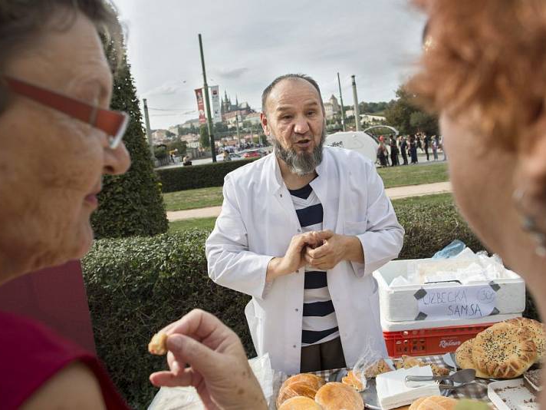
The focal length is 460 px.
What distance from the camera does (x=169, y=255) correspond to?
4.57 metres

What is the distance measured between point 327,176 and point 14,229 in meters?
2.53

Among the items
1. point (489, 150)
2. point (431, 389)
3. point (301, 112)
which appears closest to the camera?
point (489, 150)

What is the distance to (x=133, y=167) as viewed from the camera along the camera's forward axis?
694 cm

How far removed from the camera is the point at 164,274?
14.6 feet

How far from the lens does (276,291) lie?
3098 mm

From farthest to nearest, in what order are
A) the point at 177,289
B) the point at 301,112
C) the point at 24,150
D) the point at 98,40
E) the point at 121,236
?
the point at 121,236, the point at 177,289, the point at 301,112, the point at 98,40, the point at 24,150

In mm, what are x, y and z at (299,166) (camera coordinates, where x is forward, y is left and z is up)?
(3244, -186, 266)

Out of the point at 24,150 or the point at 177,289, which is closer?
the point at 24,150

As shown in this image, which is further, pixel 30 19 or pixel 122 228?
pixel 122 228

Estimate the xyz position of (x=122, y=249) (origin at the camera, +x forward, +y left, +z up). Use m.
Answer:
(4.90, 1.58, -0.46)

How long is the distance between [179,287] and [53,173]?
3.67m

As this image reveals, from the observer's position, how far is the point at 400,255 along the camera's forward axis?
16.9ft

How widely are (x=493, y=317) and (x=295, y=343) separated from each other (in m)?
1.31

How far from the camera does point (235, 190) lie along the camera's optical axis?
11.0ft

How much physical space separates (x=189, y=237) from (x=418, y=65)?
459 cm

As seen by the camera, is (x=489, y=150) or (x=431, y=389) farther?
(x=431, y=389)

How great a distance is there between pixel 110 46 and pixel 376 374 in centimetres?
190

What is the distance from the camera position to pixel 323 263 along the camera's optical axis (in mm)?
2882

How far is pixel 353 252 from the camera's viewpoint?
9.90 feet

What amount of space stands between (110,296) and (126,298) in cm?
17

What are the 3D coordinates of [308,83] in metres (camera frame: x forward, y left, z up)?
(3.42, -0.26, 0.90)

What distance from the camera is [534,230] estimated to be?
2.20 ft
